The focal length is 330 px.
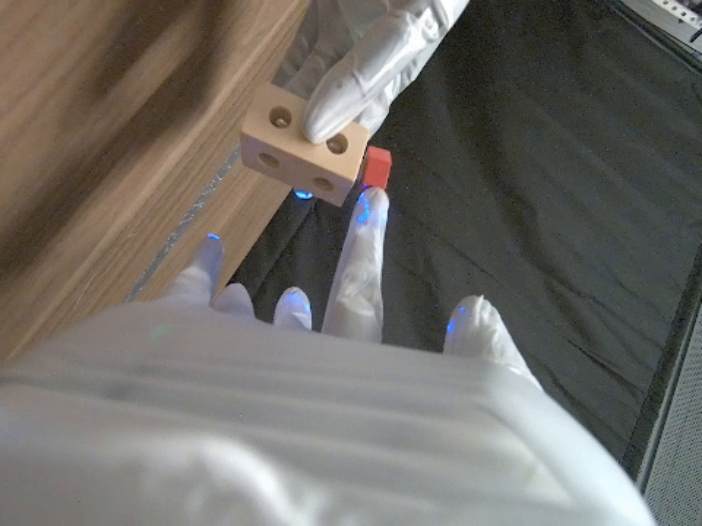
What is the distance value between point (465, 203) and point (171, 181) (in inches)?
22.72

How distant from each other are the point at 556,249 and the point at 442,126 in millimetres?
332

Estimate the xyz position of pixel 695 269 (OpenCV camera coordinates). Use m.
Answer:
(0.727, 0.015, 0.777)

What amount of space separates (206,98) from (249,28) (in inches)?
2.55

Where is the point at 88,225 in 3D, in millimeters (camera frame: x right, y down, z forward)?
(-185, -24, 213)

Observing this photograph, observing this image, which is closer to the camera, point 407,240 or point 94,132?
point 94,132

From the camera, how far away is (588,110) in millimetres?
808

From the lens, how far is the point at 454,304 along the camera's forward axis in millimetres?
651

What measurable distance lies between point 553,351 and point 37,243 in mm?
778

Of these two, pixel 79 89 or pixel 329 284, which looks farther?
pixel 329 284

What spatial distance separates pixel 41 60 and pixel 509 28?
3.068 feet

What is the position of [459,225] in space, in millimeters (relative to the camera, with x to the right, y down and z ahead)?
(215, -68, 688)

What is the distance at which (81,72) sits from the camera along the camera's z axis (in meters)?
0.16

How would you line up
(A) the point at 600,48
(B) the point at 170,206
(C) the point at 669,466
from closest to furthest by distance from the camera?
(B) the point at 170,206, (A) the point at 600,48, (C) the point at 669,466

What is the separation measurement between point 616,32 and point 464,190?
57.0 cm

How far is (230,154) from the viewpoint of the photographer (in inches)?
13.68

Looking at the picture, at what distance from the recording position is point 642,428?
674 mm

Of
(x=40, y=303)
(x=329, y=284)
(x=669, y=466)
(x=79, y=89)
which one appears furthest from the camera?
(x=669, y=466)

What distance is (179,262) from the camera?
36.4cm

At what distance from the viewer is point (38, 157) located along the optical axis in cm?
16.0

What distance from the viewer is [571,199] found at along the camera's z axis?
751 mm

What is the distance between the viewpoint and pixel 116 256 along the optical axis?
25.6 cm

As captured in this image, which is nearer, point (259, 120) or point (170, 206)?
point (259, 120)
